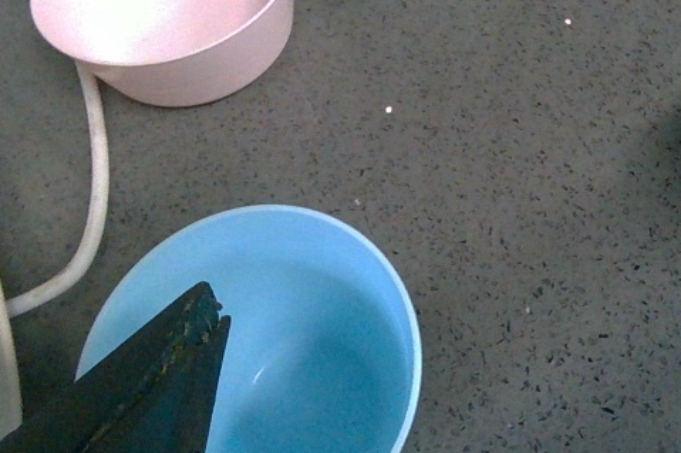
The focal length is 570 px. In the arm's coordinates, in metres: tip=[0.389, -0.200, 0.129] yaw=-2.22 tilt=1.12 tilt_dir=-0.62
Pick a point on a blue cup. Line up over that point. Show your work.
Blue cup: at (310, 377)
Where the gripper would land: (434, 416)
Gap right in the image ~ -0.044 m
Gap up in the image ~ 0.013 m
Image right, in the arm's axes = (cos(yaw), sin(yaw)) = (cos(-2.22), sin(-2.22)) = (-0.605, -0.797)
Image up, in the arm's axes = (-sin(yaw), cos(yaw)) = (0.797, -0.605)
Move = gap right * image right + gap up * image up = -0.044 * (-0.605, -0.797) + 0.013 * (0.797, -0.605) = (0.037, 0.027) m
New position = tip + move = (0.389, -0.200) + (0.037, 0.027) = (0.426, -0.173) m
Length of the move = sqrt(0.037**2 + 0.027**2) = 0.046 m
Lined up before moving (within 0.02 m)? 0.046 >= 0.02, so no
